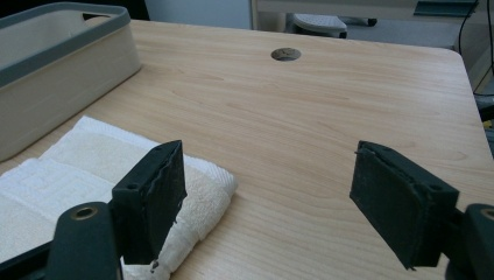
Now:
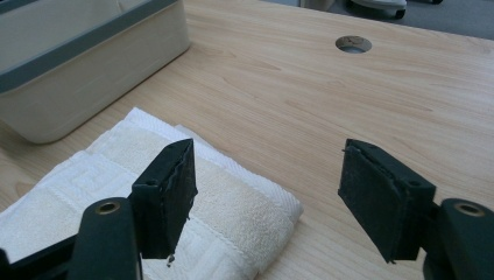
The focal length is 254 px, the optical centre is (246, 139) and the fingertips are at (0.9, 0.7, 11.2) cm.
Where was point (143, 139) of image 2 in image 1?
[92, 140]
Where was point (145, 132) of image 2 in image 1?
[93, 134]
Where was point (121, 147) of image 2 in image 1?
[71, 150]
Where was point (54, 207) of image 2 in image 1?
[1, 204]
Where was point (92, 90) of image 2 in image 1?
[43, 108]
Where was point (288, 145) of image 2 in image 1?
[229, 138]
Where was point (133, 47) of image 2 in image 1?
[83, 68]
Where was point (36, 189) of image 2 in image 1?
out of view
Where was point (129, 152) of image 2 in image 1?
[79, 153]
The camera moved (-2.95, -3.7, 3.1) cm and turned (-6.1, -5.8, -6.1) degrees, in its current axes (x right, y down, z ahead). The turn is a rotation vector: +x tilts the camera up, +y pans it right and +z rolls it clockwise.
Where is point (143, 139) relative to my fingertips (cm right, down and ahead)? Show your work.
Match in image 1: (92, 140)
Lens distortion: small
With the camera's turn undone = (92, 140) rotated by (6.1, 5.8, 6.1) degrees = (126, 99)
Shift in y = 99 - 139 = -40 px
Pixels from centre = 99 - 139 = -40 px
Depth = (focal length * move down - pixels from centre * move ahead) / shift = (254 * (-3.7) - (-40) * 3.1) / (-40) = (-939.8 - (-124)) / (-40) = -815.8 / (-40) = 20.4 cm
Right of the camera = (x - centre x) * depth / focal length = (143 - 246) * 20.4 / 254 = -8.3 cm
Down from the camera = (y - centre y) * depth / focal length = (139 - 139) * 20.4 / 254 = 0.0 cm
Offset = (right, down, depth) - fingertips = (-8.3, 0.0, 20.4) - (0.9, 0.7, 11.2) = (-9.2, -0.7, 9.2) cm
Between the fingers? no
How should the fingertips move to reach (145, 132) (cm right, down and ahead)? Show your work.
Match in image 1: (93, 134)
Lens distortion: small
With the camera's turn undone = (93, 134) rotated by (6.1, 5.8, 6.1) degrees = (127, 94)
Shift in y = 94 - 132 = -38 px
Pixels from centre = 94 - 139 = -45 px
Depth = (focal length * move down - pixels from centre * move ahead) / shift = (254 * (-3.7) - (-45) * 3.1) / (-38) = (-939.8 - (-139.5)) / (-38) = -800.3 / (-38) = 21.1 cm
Right of the camera = (x - centre x) * depth / focal length = (145 - 246) * 21.1 / 254 = -8.4 cm
Down from the camera = (y - centre y) * depth / focal length = (132 - 139) * 21.1 / 254 = -0.6 cm
Offset = (right, down, depth) - fingertips = (-8.4, -0.6, 21.1) - (0.9, 0.7, 11.2) = (-9.3, -1.3, 9.9) cm
Between the fingers? no
